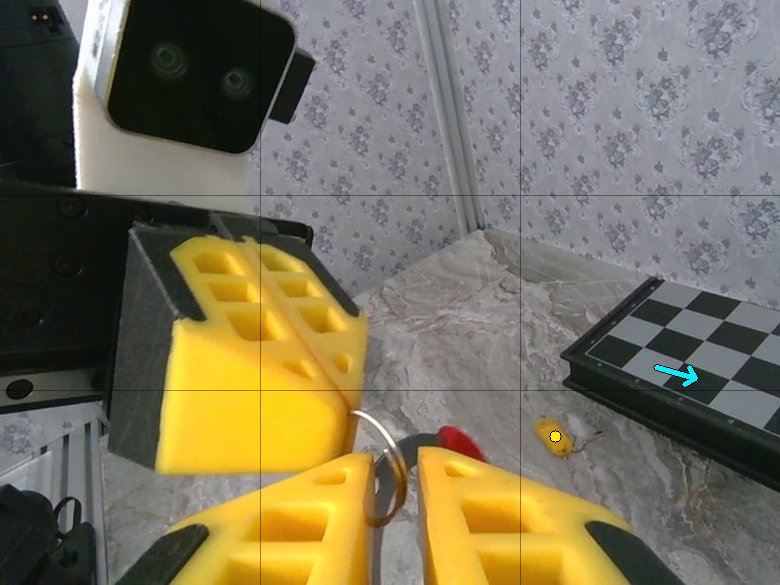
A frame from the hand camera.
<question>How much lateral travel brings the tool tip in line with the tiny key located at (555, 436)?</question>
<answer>Right by 0.160 m</answer>
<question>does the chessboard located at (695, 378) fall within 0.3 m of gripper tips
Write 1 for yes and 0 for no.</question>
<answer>0</answer>
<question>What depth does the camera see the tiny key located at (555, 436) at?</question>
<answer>0.463 m</answer>
